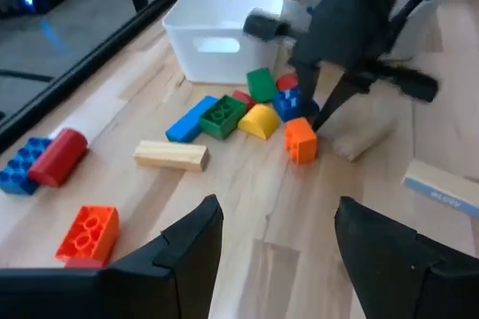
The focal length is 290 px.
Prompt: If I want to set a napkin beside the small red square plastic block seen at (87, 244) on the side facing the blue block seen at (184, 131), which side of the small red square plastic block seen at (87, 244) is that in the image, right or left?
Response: Right

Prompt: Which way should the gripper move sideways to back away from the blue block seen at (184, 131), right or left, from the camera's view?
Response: Right

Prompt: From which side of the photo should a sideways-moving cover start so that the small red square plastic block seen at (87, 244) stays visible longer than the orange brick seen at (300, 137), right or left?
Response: Right

